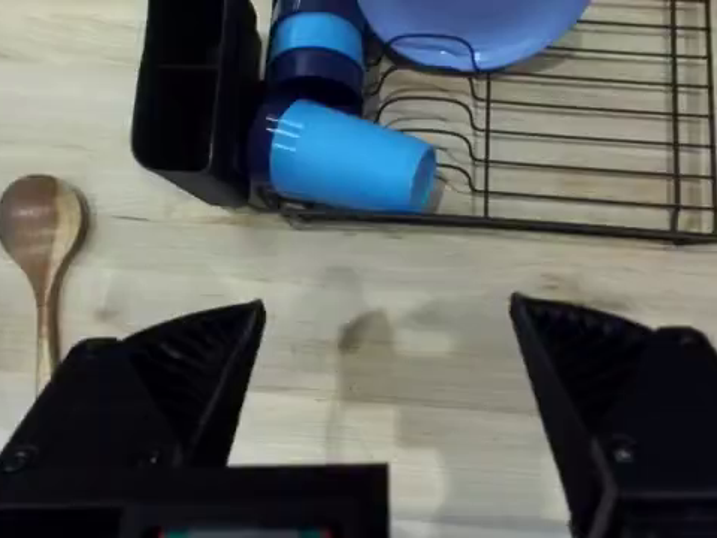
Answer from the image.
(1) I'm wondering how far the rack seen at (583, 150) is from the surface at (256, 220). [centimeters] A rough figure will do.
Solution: 29 cm
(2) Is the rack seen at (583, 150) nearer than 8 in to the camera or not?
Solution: Nope
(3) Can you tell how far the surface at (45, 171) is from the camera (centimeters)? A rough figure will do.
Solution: 49 cm
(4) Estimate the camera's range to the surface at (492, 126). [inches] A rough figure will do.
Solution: 19 in
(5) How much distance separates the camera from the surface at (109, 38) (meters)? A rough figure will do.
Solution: 0.50 m
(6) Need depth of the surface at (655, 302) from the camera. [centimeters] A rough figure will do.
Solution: 44 cm
